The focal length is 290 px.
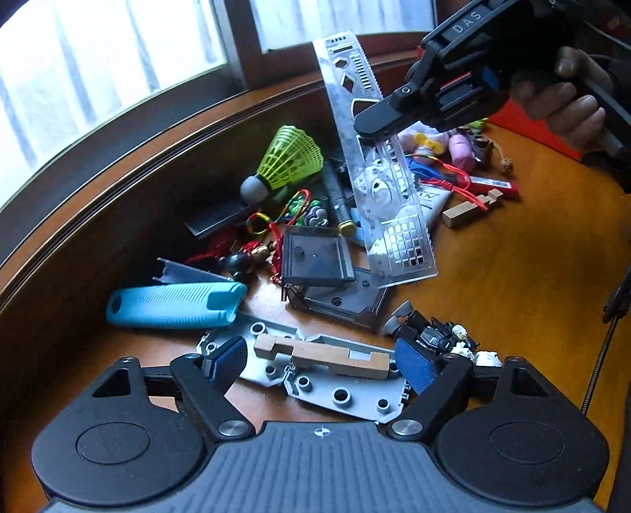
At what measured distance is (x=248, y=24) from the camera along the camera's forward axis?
0.962 ft

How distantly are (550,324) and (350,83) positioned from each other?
226 millimetres

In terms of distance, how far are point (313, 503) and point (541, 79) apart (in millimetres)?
268

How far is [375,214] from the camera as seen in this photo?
18.4 cm

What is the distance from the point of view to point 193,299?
0.195 m

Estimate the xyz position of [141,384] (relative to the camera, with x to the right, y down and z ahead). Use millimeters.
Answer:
(-54, 34, 70)

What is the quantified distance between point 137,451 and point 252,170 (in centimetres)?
30.0

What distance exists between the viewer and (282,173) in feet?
0.907

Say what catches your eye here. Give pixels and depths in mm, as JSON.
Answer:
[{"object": "dark square tray", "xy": [315, 257], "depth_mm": 218}, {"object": "thin silver perforated metal plate", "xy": [378, 178], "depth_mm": 183}, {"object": "wooden desk", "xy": [512, 284], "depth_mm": 189}, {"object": "notched wooden block", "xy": [327, 357], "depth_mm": 155}, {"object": "black marker", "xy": [338, 197], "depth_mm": 249}, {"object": "turquoise ribbed handle", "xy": [173, 306], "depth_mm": 196}]

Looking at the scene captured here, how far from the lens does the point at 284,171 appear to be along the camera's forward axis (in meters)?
0.276

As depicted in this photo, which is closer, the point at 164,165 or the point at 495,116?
the point at 164,165

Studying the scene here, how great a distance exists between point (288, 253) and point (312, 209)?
0.055 meters

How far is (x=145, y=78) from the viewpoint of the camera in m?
0.339

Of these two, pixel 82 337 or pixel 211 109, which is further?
pixel 211 109

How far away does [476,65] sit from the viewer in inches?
6.15

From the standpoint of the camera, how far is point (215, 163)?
0.268 m

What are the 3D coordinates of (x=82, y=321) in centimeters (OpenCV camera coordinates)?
(-23.2, 4.9, 21.0)

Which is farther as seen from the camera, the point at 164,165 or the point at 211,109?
the point at 211,109
